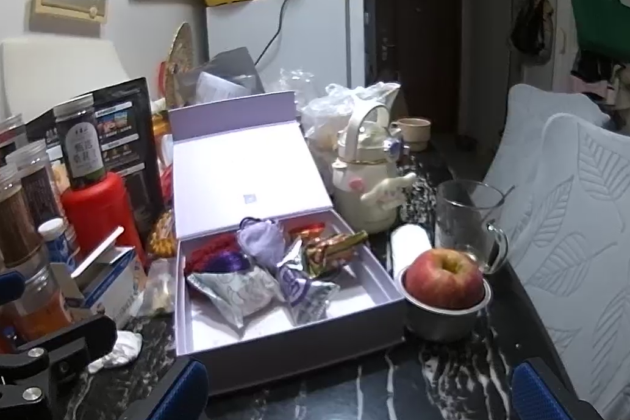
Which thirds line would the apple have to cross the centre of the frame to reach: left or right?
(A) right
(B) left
B
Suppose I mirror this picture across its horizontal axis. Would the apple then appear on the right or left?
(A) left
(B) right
B
